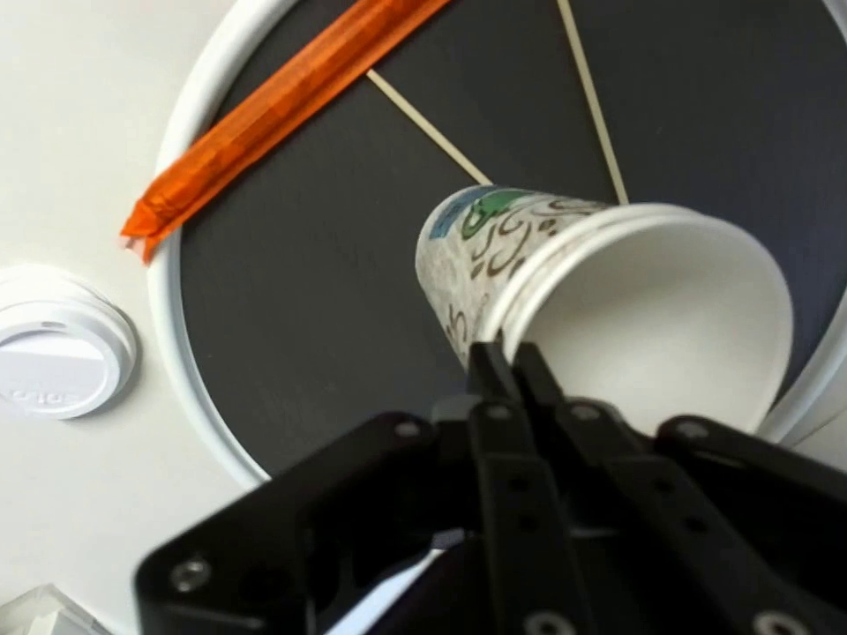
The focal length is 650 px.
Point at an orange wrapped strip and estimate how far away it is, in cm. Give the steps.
Location: (283, 114)
Endpoints: (258, 87), (295, 130)
Apparent size = sqrt((295 - 258)^2 + (130 - 87)^2) = 57 px
Actual size ≈ 2.6 cm
Distance = focal length * actual size / apparent size = 650 * 2.6 / 57 = 29.6 cm
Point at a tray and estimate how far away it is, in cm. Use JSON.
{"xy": [310, 309], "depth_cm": 38.0}
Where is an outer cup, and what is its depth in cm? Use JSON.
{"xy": [495, 242], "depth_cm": 20.7}
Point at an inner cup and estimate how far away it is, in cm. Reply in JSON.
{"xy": [662, 318], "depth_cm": 22.2}
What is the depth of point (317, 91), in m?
0.32
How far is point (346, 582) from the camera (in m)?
0.11
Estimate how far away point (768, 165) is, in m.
0.38
